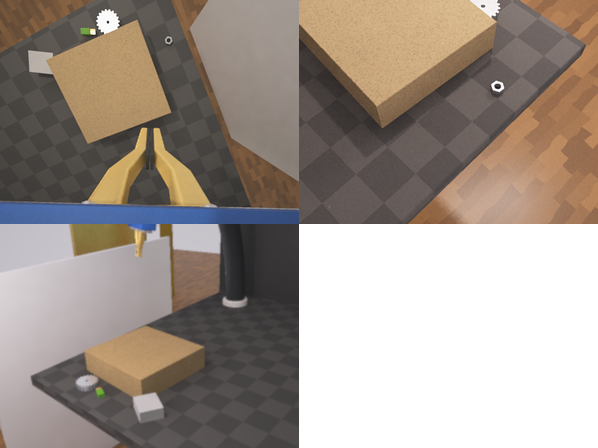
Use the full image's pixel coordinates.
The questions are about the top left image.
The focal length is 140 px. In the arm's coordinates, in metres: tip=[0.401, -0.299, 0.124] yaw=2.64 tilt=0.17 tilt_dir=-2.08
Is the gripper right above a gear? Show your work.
Gear: pixel (107, 19)
Spot straight below the gripper: (150, 102)
Offset right in the image ≈ -0.108 m
Offset up in the image ≈ 0.191 m
Image right, in the arm's axes = (cos(yaw), sin(yaw)) = (cos(2.64), sin(2.64)) = (-0.877, 0.481)
Image up, in the arm's axes = (-sin(yaw), cos(yaw)) = (-0.481, -0.877)
Move = offset right × image right + offset up × image up = -0.108 × (-0.877, 0.481) + 0.191 × (-0.481, -0.877) = (0.003, -0.219) m
Goal = tip + move = (0.401, -0.299) + (0.003, -0.219) = (0.404, -0.518) m
Length of the move = √(0.003² + (-0.219)²) = 0.219 m
Lined up (within 0.02 m)? 0.219 ≥ 0.02, so no
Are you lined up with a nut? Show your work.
Nut: pixel (168, 38)
Spot straight below the gripper: (150, 102)
Offset right in the image ≈ 0.041 m
Offset up in the image ≈ 0.155 m
Image right, in the arm's axes = (cos(yaw), sin(yaw)) = (cos(2.64), sin(2.64)) = (-0.877, 0.481)
Image up, in the arm's axes = (-sin(yaw), cos(yaw)) = (-0.481, -0.877)
Move = offset right × image right + offset up × image up = 0.041 × (-0.877, 0.481) + 0.155 × (-0.481, -0.877) = (-0.111, -0.116) m
Goal = tip + move = (0.401, -0.299) + (-0.111, -0.116) = (0.290, -0.415) m
Length of the move = √((-0.111)² + (-0.116)²) = 0.161 m
Lined up (within 0.02 m)? 0.161 ≥ 0.02, so no
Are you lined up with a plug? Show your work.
Plug: pixel (88, 32)
Spot straight below the gripper: (150, 102)
Offset right in the image ≈ -0.156 m
Offset up in the image ≈ 0.164 m
Image right, in the arm's axes = (cos(yaw), sin(yaw)) = (cos(2.64), sin(2.64)) = (-0.877, 0.481)
Image up, in the arm's axes = (-sin(yaw), cos(yaw)) = (-0.481, -0.877)
Move = offset right × image right + offset up × image up = -0.156 × (-0.877, 0.481) + 0.164 × (-0.481, -0.877) = (0.058, -0.219) m
Goal = tip + move = (0.401, -0.299) + (0.058, -0.219) = (0.459, -0.518) m
Length of the move = √(0.058² + (-0.219)²) = 0.227 m
Lined up (within 0.02 m)? 0.227 ≥ 0.02, so no
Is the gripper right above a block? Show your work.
Block: pixel (39, 61)
Spot straight below the gripper: (150, 102)
Offset right in the image ≈ -0.271 m
Offset up in the image ≈ 0.091 m
Image right, in the arm's axes = (cos(yaw), sin(yaw)) = (cos(2.64), sin(2.64)) = (-0.877, 0.481)
Image up, in the arm's axes = (-sin(yaw), cos(yaw)) = (-0.481, -0.877)
Move = offset right × image right + offset up × image up = -0.271 × (-0.877, 0.481) + 0.091 × (-0.481, -0.877) = (0.194, -0.210) m
Goal = tip + move = (0.401, -0.299) + (0.194, -0.210) = (0.595, -0.509) m
Length of the move = √(0.194² + (-0.210)²) = 0.286 m
Lined up (within 0.02 m)? 0.286 ≥ 0.02, so no
